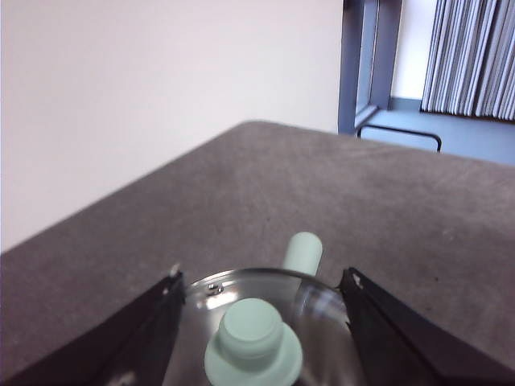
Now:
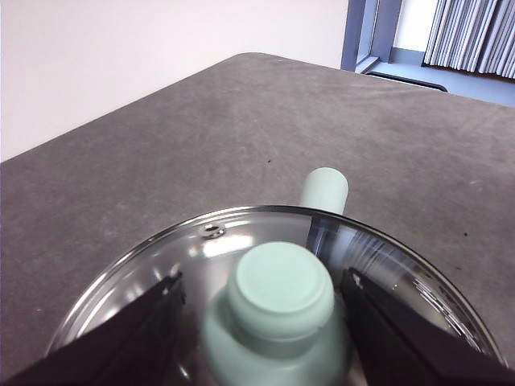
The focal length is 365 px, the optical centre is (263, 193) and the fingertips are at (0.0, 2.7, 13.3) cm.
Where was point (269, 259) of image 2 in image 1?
[243, 309]
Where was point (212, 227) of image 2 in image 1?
[213, 287]
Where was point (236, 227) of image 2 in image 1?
[230, 286]
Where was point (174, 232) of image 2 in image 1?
[186, 290]
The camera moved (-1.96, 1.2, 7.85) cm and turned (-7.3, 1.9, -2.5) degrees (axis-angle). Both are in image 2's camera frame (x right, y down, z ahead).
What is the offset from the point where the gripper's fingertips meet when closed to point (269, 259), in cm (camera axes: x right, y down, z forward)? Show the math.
In image 1: (243, 309)
Lens distortion: small
With the camera's turn undone = (243, 309) rotated by (7.3, -1.9, 2.5) degrees = (228, 259)
Parallax in x = 228 − 269 = -41 px
Pixels from centre = 228 − 263 = -35 px
Depth = (focal length × move right − pixels from centre × move ahead) ÷ parallax = (365 × (-1.96) − (-35) × 7.85) ÷ (-41) = (-715.4 − (-274.75)) ÷ (-41) = -440.65 ÷ (-41) = 10.7 cm
Right of the camera = (x − centre x) × depth ÷ focal length = (269 − 263) × 10.7 ÷ 365 = 0.2 cm
Down from the camera = (y − centre y) × depth ÷ focal length = (259 − 193) × 10.7 ÷ 365 = 1.9 cm
From the fingertips = (right, down, depth) − fingertips = (0.2, 1.9, 10.7) − (0.0, 2.7, 13.3) = (0.2, -0.8, -2.6) cm
Would the fingertips close on that exact spot? maybe
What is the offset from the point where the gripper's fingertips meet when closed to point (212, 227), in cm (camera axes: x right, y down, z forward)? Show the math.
In image 1: (213, 287)
Lens distortion: small
With the camera's turn undone = (213, 287) rotated by (7.3, -1.9, 2.5) degrees = (199, 237)
Parallax in x = 199 − 212 = -13 px
Pixels from centre = 199 − 263 = -64 px
Depth = (focal length × move right − pixels from centre × move ahead) ÷ parallax = (365 × (-1.96) − (-64) × 7.85) ÷ (-13) = (-715.4 − (-502.4)) ÷ (-13) = -213 ÷ (-13) = 16.4 cm
Right of the camera = (x − centre x) × depth ÷ focal length = (212 − 263) × 16.4 ÷ 365 = -2.3 cm
Down from the camera = (y − centre y) × depth ÷ focal length = (227 − 193) × 16.4 ÷ 365 = 1.5 cm
From the fingertips = (right, down, depth) − fingertips = (-2.3, 1.5, 16.4) − (0.0, 2.7, 13.3) = (-2.3, -1.2, 3.1) cm
Would the fingertips close on that exact spot? no
